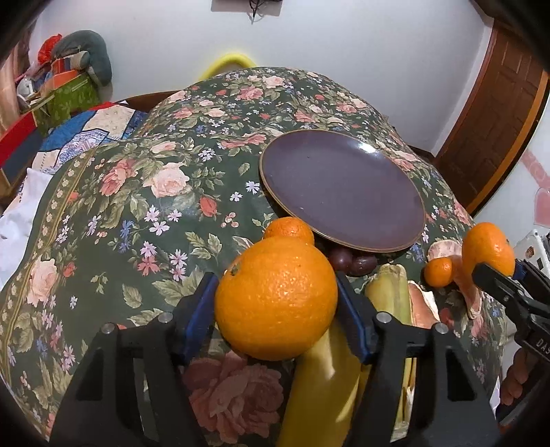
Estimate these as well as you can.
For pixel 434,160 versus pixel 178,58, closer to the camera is pixel 178,58.
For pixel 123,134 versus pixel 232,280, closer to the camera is pixel 232,280.
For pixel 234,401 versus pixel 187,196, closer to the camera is pixel 234,401.
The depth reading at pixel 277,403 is 8.4 centimeters.
